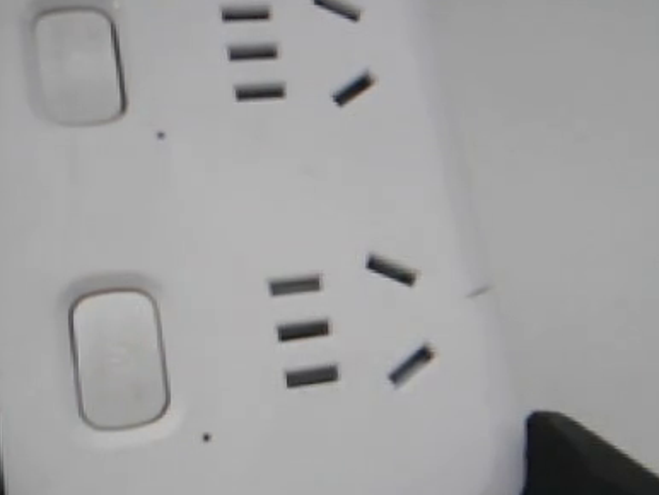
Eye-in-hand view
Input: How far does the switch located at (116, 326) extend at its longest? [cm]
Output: ~1.6 cm
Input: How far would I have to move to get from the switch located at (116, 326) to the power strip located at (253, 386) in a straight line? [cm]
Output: ~1.8 cm
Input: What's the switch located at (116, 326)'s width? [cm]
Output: ~1.0 cm
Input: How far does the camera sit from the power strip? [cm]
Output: ~10.0 cm
